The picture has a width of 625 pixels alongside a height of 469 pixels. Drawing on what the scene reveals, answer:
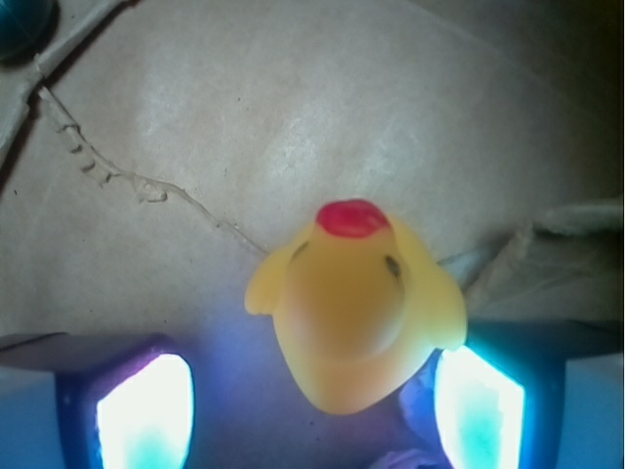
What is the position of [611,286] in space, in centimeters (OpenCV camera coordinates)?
(6.5, 1.0, 6.0)

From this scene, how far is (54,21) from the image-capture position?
73 millimetres

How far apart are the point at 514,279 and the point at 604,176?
32mm

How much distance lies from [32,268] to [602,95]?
0.136 meters

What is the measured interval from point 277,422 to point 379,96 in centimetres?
7.2

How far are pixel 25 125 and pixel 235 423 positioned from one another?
8.6cm

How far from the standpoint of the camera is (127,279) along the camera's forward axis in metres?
0.071

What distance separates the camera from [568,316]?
0.202 ft

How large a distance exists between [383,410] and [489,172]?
54 mm

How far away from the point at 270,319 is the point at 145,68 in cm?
6.4

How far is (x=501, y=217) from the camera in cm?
6.4

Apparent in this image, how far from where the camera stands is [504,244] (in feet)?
0.211

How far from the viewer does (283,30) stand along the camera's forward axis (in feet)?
0.227

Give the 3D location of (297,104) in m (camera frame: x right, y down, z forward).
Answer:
(0.000, -0.029, 0.069)

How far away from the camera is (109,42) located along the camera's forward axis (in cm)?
7.2

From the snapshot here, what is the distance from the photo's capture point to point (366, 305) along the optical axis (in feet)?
0.198

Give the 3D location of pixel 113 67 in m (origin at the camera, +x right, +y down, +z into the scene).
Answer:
(-0.043, -0.040, 0.072)

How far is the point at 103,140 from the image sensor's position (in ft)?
0.236
